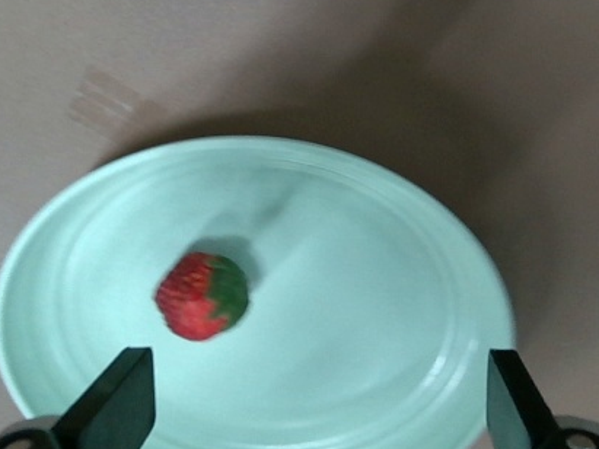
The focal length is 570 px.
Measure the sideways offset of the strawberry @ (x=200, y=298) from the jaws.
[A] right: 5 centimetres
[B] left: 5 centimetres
[B]
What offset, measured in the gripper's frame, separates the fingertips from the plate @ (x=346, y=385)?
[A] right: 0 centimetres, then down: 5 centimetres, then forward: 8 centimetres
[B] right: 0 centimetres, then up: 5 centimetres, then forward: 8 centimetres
[A]
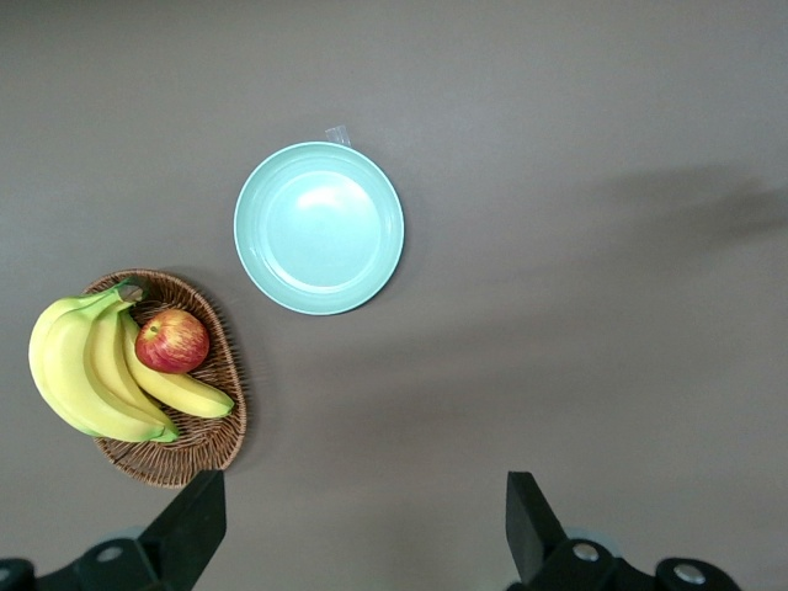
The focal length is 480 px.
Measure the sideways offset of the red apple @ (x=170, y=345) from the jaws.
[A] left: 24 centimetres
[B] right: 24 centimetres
[A]
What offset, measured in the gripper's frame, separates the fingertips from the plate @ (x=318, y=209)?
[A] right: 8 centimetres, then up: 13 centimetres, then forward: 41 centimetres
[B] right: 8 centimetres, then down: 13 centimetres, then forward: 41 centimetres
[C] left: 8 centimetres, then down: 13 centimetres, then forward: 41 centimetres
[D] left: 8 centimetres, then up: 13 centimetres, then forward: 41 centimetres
[D]
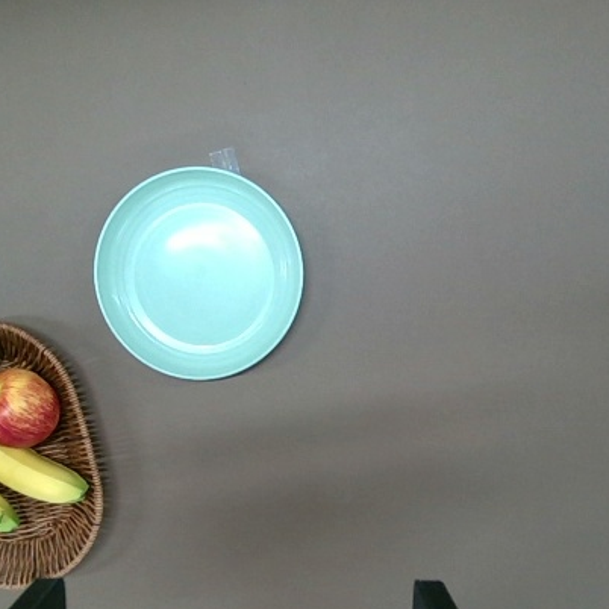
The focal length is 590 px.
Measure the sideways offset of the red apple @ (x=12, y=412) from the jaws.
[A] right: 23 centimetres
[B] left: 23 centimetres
[B]
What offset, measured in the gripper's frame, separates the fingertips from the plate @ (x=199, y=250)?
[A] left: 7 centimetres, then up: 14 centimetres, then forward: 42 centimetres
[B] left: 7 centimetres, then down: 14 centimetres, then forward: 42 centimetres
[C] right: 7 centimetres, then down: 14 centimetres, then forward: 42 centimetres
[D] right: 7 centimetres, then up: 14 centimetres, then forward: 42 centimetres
[A]
